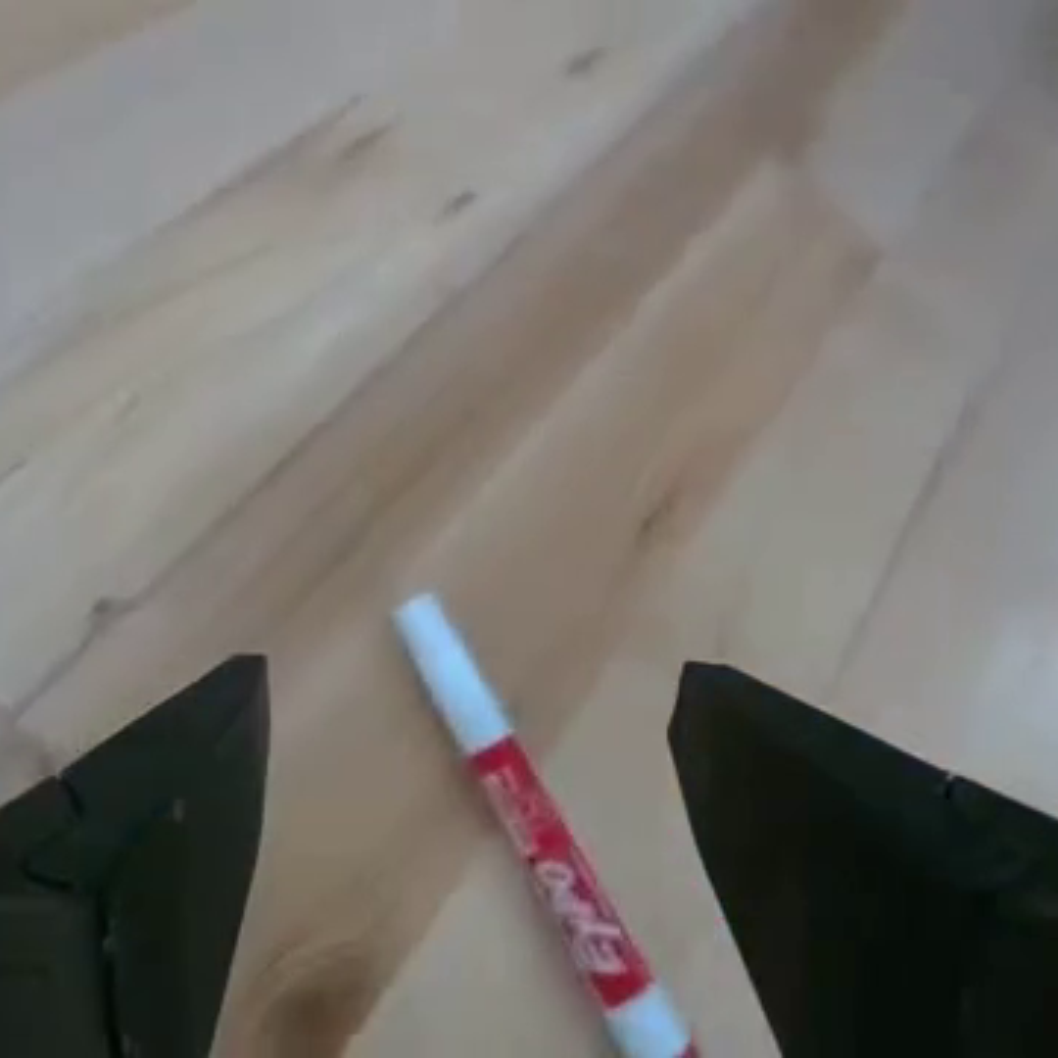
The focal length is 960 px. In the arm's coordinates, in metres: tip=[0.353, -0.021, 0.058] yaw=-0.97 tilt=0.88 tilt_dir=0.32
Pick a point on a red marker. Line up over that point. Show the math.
Red marker: pixel (530, 830)
Where the gripper would land: (332, 816)
Gap right in the image ≈ 0.037 m
Gap up in the image ≈ 0.000 m
Image right, in the arm's axes = (cos(yaw), sin(yaw)) = (cos(-0.97), sin(-0.97)) = (0.565, -0.825)
Image up, in the arm's axes = (-sin(yaw), cos(yaw)) = (0.825, 0.565)
Move = gap right × image right + gap up × image up = 0.037 × (0.565, -0.825) + 0.000 × (0.825, 0.565) = (0.021, -0.031) m
Target = tip + move = (0.353, -0.021) + (0.021, -0.031) = (0.374, -0.052) m
Length of the move = √(0.021² + (-0.031)²) = 0.037 m
Lined up already (within 0.02 m)? 0.037 ≥ 0.02, so no
